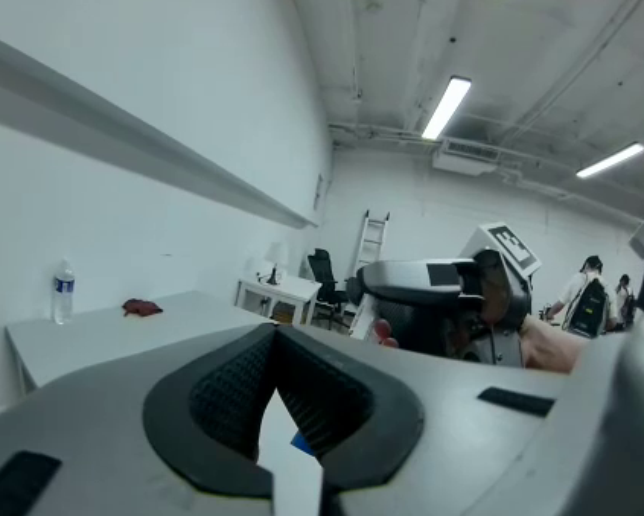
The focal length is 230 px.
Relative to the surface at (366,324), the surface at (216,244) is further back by 1.15m.
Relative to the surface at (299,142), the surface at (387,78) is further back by 0.31m.
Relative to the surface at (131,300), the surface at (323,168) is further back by 2.69m.
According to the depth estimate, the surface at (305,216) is 2.90m from the camera.
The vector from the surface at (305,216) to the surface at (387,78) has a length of 2.02m.
